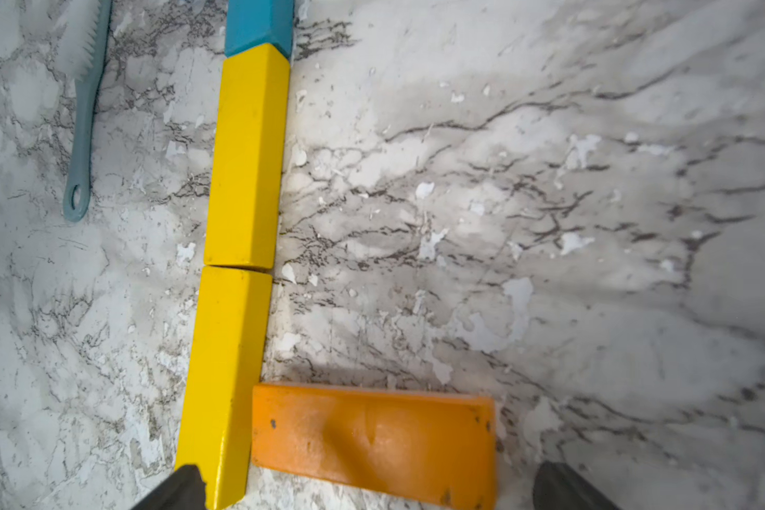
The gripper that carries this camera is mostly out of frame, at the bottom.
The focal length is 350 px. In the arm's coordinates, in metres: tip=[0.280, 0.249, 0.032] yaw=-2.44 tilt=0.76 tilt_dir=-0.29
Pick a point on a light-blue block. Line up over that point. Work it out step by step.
Light-blue block: pixel (261, 14)
Going straight down, the gripper lands at: (386, 471)
Offset right in the picture ≈ -0.057 m
Offset up in the picture ≈ 0.170 m
Picture right, in the arm's axes = (cos(yaw), sin(yaw)) = (cos(-2.44), sin(-2.44)) = (-0.764, -0.645)
Picture up, in the arm's axes = (-sin(yaw), cos(yaw)) = (0.645, -0.764)
Move = offset right × picture right + offset up × picture up = -0.057 × (-0.764, -0.645) + 0.170 × (0.645, -0.764) = (0.153, -0.093) m
Goal = tip + move = (0.280, 0.249) + (0.153, -0.093) = (0.433, 0.156) m
Length of the move = √(0.153² + (-0.093)²) = 0.179 m
Lined up to begin with (within 0.02 m)? 0.179 ≥ 0.02, so no
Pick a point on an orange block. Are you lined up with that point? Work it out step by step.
Orange block: pixel (407, 443)
Going straight down, the gripper lands at: (386, 471)
Offset right in the picture ≈ 0.008 m
Offset up in the picture ≈ 0.009 m
Picture right, in the arm's axes = (cos(yaw), sin(yaw)) = (cos(-2.44), sin(-2.44)) = (-0.764, -0.645)
Picture up, in the arm's axes = (-sin(yaw), cos(yaw)) = (0.645, -0.764)
Move = offset right × picture right + offset up × picture up = 0.008 × (-0.764, -0.645) + 0.009 × (0.645, -0.764) = (0.000, -0.012) m
Goal = tip + move = (0.280, 0.249) + (0.000, -0.012) = (0.280, 0.237) m
Length of the move = √(0.000² + (-0.012)²) = 0.012 m
Lined up (within 0.02 m)? 0.012 < 0.02, so yes
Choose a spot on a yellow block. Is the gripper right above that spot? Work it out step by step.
Yellow block: pixel (241, 240)
Going straight down, the gripper lands at: (386, 471)
Offset right in the picture ≈ -0.065 m
Offset up in the picture ≈ 0.075 m
Picture right, in the arm's axes = (cos(yaw), sin(yaw)) = (cos(-2.44), sin(-2.44)) = (-0.764, -0.645)
Picture up, in the arm's axes = (-sin(yaw), cos(yaw)) = (0.645, -0.764)
Move = offset right × picture right + offset up × picture up = -0.065 × (-0.764, -0.645) + 0.075 × (0.645, -0.764) = (0.098, -0.015) m
Goal = tip + move = (0.280, 0.249) + (0.098, -0.015) = (0.378, 0.234) m
Length of the move = √(0.098² + (-0.015)²) = 0.099 m
Lined up (within 0.02 m)? 0.099 ≥ 0.02, so no
